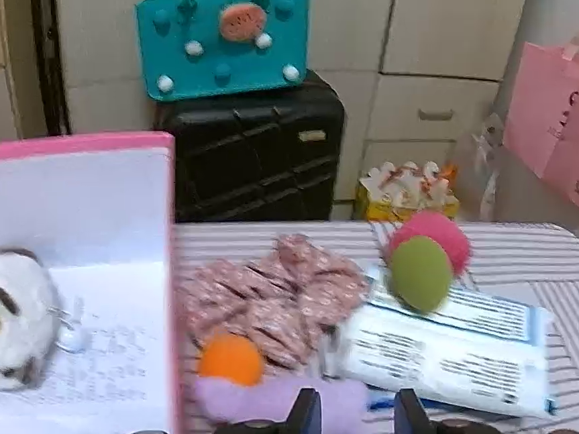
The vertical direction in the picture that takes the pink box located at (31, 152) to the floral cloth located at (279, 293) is down.
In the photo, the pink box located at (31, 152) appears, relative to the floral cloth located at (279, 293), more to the left.
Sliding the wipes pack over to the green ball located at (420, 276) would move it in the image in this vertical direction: up.
